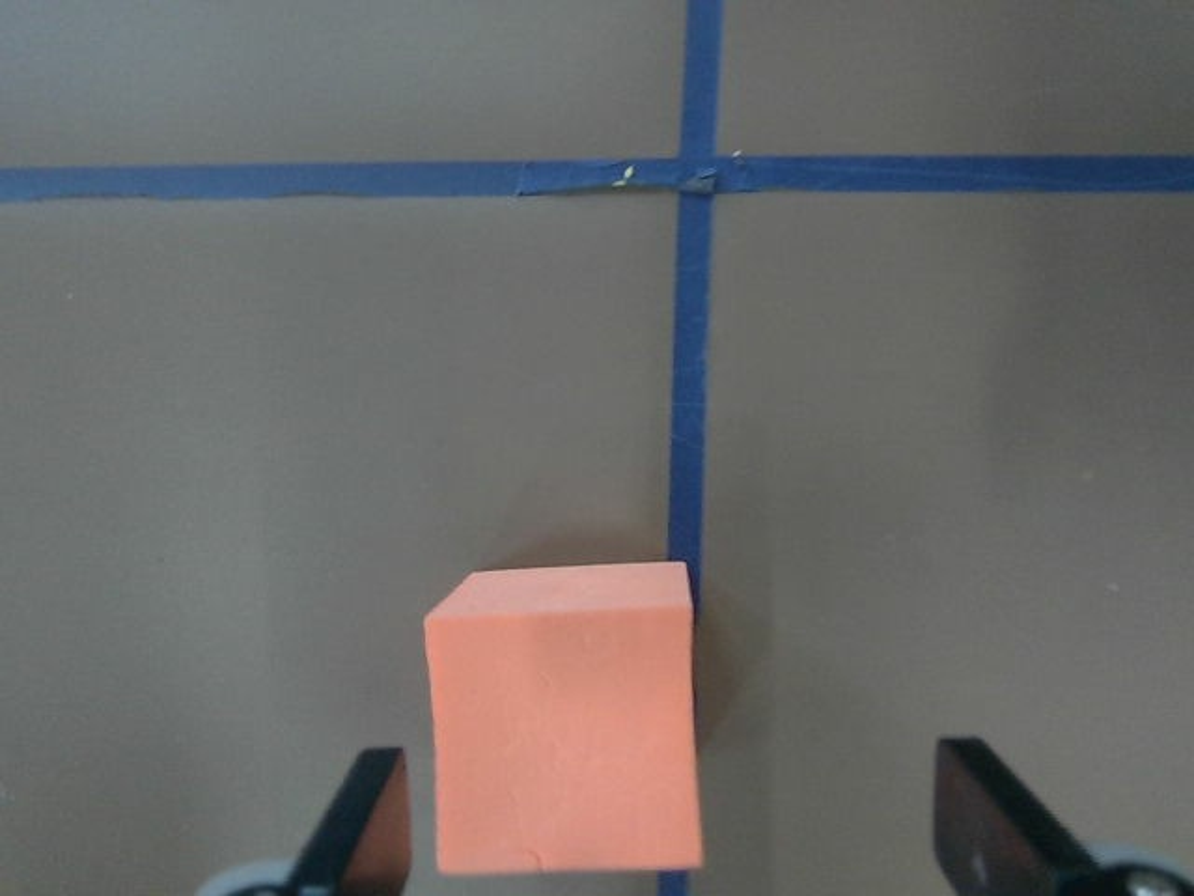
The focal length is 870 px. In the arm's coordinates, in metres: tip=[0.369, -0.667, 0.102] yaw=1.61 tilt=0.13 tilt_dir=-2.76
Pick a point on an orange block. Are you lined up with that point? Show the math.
Orange block: pixel (562, 667)
Where the gripper would land: (662, 716)
Error right in the picture ≈ -0.022 m
Error up in the picture ≈ 0.012 m
Picture right, in the arm's axes = (cos(yaw), sin(yaw)) = (cos(1.61), sin(1.61)) = (-0.039, 0.999)
Picture up, in the arm's axes = (-sin(yaw), cos(yaw)) = (-0.999, -0.039)
Move = error right * picture right + error up * picture up = -0.022 * (-0.039, 0.999) + 0.012 * (-0.999, -0.039) = (-0.011, -0.022) m
Target = tip + move = (0.369, -0.667) + (-0.011, -0.022) = (0.358, -0.689) m
Length of the move = sqrt((-0.011)^2 + (-0.022)^2) = 0.025 m
Lined up (within 0.02 m)? 0.025 >= 0.02, so no
